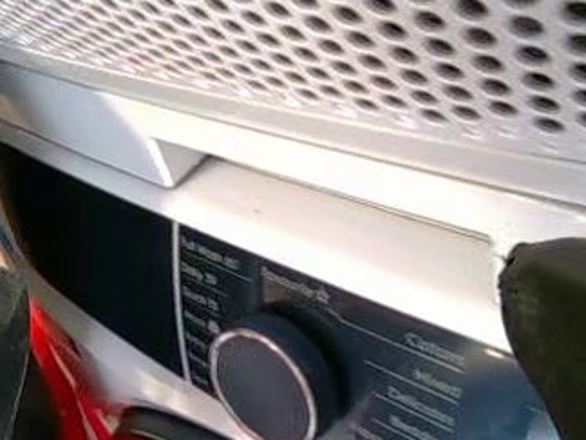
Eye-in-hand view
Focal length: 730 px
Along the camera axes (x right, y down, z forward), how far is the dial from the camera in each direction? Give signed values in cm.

(2.6, 3.8, 24.3)

